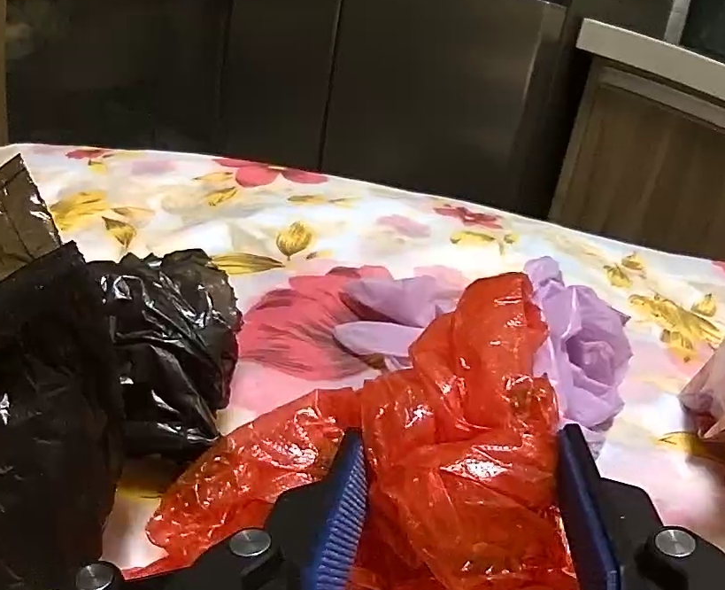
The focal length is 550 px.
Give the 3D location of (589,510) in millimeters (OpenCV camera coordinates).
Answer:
(38, 38, 82)

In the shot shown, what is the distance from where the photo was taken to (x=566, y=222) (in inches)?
32.85

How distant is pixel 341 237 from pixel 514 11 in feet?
1.745

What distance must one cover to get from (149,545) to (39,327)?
0.071 m

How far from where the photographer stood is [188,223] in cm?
28.7

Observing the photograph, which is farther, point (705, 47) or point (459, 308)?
point (705, 47)

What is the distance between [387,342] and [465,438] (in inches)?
3.73

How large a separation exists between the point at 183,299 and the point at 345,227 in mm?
165

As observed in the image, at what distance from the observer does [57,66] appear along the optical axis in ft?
2.881

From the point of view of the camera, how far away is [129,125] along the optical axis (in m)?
1.089

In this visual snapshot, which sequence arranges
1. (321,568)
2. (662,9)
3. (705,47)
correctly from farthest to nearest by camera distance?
1. (662,9)
2. (705,47)
3. (321,568)

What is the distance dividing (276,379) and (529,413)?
100mm

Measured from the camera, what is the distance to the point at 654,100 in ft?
2.179

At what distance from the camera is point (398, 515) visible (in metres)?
0.106

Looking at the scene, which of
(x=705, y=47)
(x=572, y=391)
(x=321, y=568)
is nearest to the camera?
(x=321, y=568)

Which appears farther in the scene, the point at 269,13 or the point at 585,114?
the point at 269,13

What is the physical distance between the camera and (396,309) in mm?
220

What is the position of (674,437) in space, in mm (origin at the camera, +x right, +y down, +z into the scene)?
(123, 58, 184)

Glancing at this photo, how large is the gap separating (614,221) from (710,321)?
0.523 m

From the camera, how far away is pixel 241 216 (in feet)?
0.988

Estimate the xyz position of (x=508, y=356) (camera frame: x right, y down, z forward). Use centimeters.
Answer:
(3.4, 1.4, 12.3)

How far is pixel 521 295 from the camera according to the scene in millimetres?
137

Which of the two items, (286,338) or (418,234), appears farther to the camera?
(418,234)
